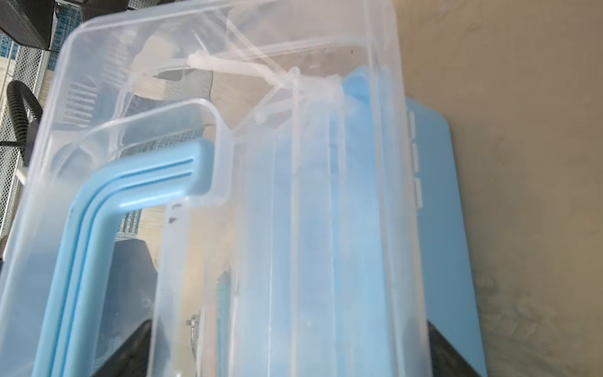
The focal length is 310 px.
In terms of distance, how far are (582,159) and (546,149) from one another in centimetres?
1.5

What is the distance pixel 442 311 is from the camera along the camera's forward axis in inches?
6.54

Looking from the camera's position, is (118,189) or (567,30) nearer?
(118,189)

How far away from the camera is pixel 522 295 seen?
6.52 inches

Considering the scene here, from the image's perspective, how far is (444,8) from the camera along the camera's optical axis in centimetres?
22.1

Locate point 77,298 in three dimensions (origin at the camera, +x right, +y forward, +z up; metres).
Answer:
(-0.073, 0.101, -0.033)

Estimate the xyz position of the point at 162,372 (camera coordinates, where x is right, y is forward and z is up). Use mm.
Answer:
(-38, 88, -46)

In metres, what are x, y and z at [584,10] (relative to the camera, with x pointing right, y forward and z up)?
(0.138, 0.155, 0.082)

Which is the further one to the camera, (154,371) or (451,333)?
(451,333)

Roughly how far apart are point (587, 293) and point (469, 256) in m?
0.05

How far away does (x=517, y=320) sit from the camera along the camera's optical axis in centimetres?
16.7

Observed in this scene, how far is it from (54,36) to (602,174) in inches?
34.43

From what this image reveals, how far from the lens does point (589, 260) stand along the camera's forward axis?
146mm

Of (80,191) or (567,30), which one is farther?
(567,30)

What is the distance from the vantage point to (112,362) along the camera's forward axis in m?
0.08

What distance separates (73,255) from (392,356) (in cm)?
10.2

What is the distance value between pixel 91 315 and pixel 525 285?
189 millimetres

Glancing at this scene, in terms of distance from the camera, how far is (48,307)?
99mm

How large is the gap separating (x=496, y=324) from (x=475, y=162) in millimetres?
82

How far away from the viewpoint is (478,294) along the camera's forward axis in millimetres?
183

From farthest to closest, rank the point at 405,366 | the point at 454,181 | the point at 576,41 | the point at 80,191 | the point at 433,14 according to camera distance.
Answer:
the point at 433,14, the point at 454,181, the point at 576,41, the point at 80,191, the point at 405,366

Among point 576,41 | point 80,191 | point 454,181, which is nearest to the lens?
point 80,191

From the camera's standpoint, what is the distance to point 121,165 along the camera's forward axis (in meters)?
0.10
